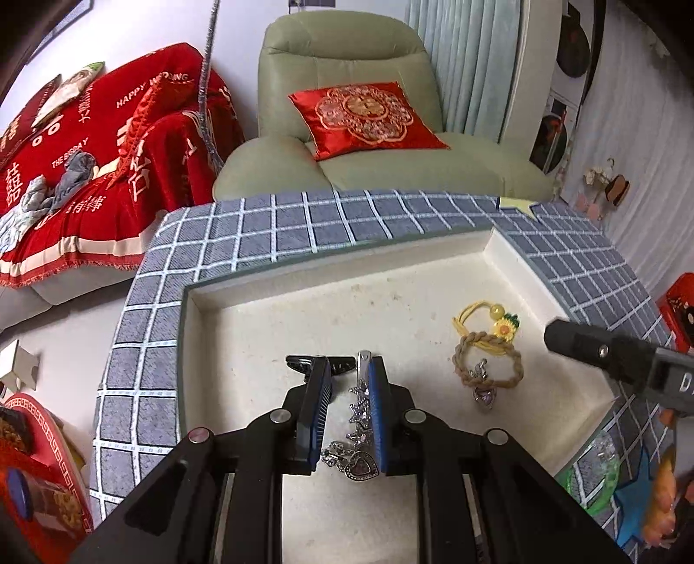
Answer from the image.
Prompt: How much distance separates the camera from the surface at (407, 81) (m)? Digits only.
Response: 0.828

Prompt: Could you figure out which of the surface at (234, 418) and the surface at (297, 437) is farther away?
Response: surface at (234, 418)

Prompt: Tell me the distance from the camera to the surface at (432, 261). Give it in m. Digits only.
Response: 0.243

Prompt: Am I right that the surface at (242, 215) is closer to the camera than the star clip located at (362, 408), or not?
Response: No.

